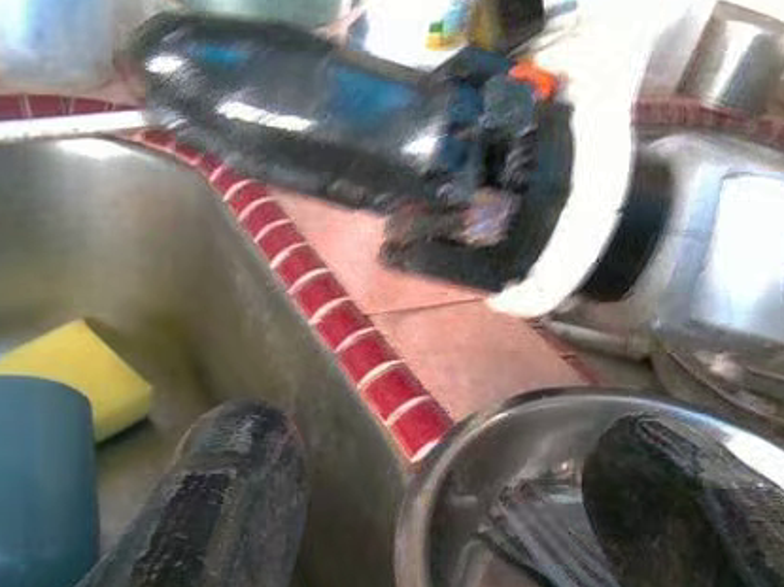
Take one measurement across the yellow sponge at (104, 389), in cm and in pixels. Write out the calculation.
Physical span ≈ 7.3 cm
Endpoints: (26, 345), (147, 414)
Apparent span = √((147 − 26)² + (414 − 345)²) = 139 px
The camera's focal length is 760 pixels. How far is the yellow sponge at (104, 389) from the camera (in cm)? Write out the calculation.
Distance = focal length × physical span / apparent span = 760 × 7.3 / 139 = 39.9 cm
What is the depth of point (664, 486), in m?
0.085
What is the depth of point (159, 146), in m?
0.368
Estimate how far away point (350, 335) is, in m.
0.274
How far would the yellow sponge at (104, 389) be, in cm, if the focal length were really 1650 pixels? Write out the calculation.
Distance = focal length × physical span / apparent span = 1650 × 7.3 / 139 = 86.7 cm
